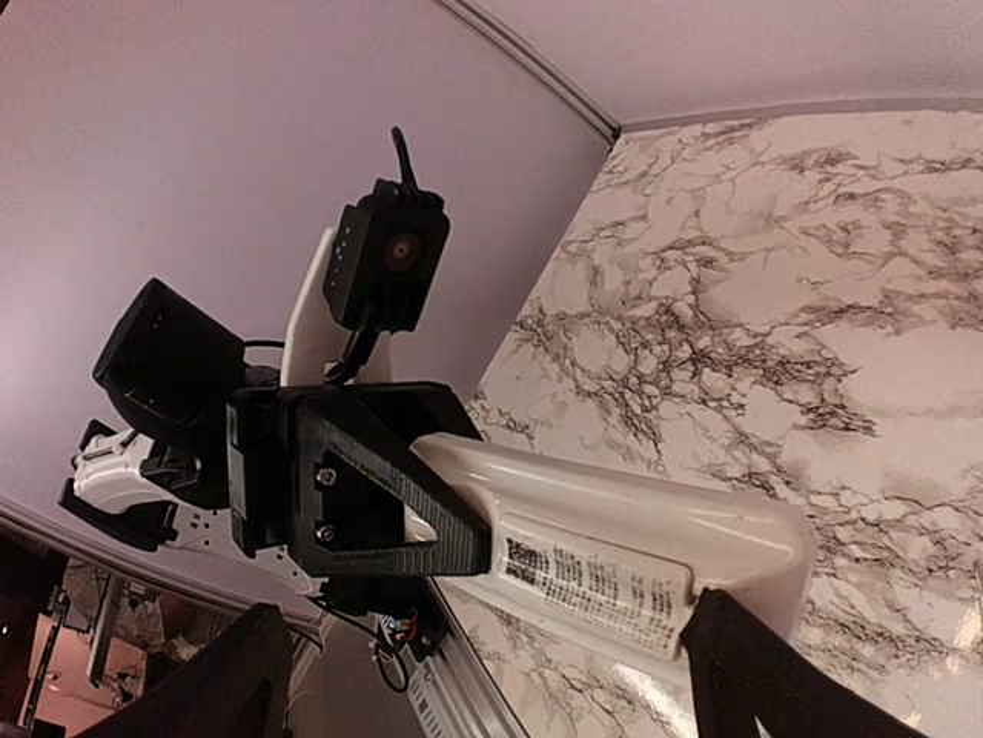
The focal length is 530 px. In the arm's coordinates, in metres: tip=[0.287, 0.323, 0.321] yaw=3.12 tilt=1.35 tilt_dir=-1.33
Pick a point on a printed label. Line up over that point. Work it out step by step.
Printed label: at (592, 581)
Going straight down, the gripper lands at: (605, 649)
Offset right in the picture ≈ 0.005 m (as if seen from straight overhead; perspective puts the point's pixel left of the landing spot)
Offset up in the picture ≈ 0.015 m
Picture right, in the arm's axes = (cos(yaw), sin(yaw)) = (cos(3.12), sin(3.12)) = (-1.000, 0.022)
Picture up, in the arm's axes = (-sin(yaw), cos(yaw)) = (-0.022, -1.000)
Move = offset right × picture right + offset up × picture up = 0.005 × (-1.000, 0.022) + 0.015 × (-0.022, -1.000) = (-0.005, -0.015) m
New position = tip + move = (0.287, 0.323) + (-0.005, -0.015) = (0.282, 0.308) m
Length of the move = √((-0.005)² + (-0.015)²) = 0.016 m
Lined up already (within 0.02 m)? 0.016 < 0.02, so yes
